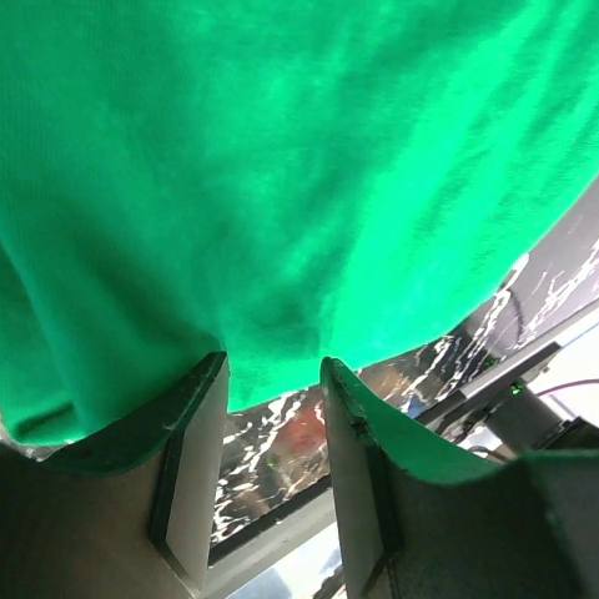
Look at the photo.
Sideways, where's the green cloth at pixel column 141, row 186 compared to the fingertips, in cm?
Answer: Left: 2.5 cm.
